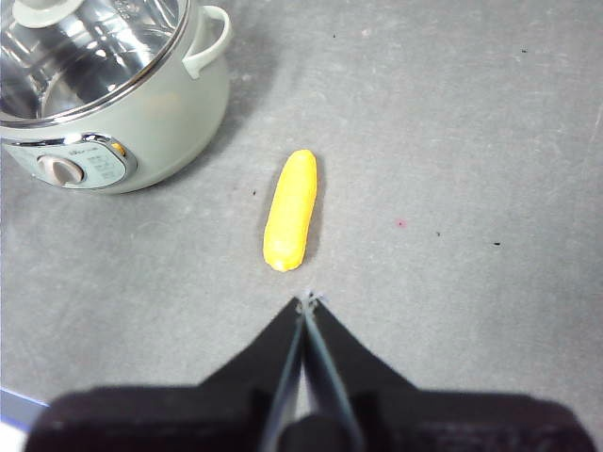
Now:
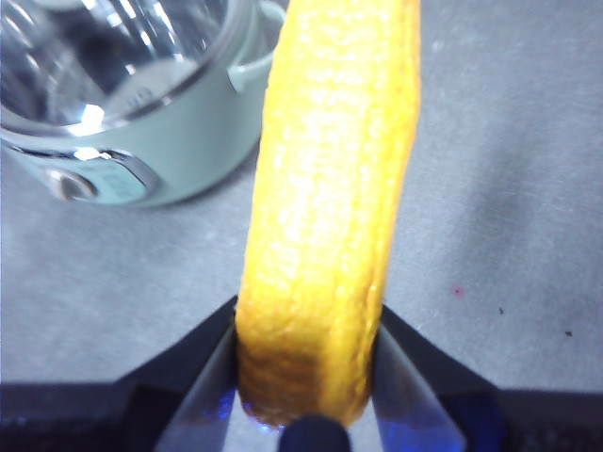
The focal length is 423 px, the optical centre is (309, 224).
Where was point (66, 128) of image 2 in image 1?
[54, 117]
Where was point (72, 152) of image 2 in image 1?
[61, 139]
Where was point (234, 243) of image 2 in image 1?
[208, 213]
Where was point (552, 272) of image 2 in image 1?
[478, 197]
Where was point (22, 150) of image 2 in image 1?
[19, 143]
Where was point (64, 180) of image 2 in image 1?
[56, 165]
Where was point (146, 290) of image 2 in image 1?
[136, 261]
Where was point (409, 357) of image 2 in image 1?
on the gripper
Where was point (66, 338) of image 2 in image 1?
[70, 309]
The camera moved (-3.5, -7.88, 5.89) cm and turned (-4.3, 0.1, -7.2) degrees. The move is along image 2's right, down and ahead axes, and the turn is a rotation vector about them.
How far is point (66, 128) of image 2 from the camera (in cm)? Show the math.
Match in image 1: (54, 117)
Lens distortion: small
Without the rotation = (54, 117) rotated by (4.3, -0.1, 7.2) degrees = (64, 50)
Disparity in y = 50 - 128 = -78 px
Pixels from centre = 50 - 224 = -174 px
Depth = (focal length × move down - pixels from centre × move ahead) / disparity = (423 × (-7.88) - (-174) × 5.89) / (-78) = (-3333.24 - (-1024.86)) / (-78) = -2308.38 / (-78) = 29.6 cm
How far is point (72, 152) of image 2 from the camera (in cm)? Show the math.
Match in image 1: (61, 139)
Lens distortion: small
Without the rotation = (61, 139) rotated by (4.3, -0.1, 7.2) degrees = (70, 74)
Disparity in y = 74 - 152 = -78 px
Pixels from centre = 74 - 224 = -150 px
Depth = (focal length × move down - pixels from centre × move ahead) / disparity = (423 × (-7.88) - (-150) × 5.89) / (-78) = (-3333.24 - (-883.5)) / (-78) = -2449.74 / (-78) = 31.4 cm
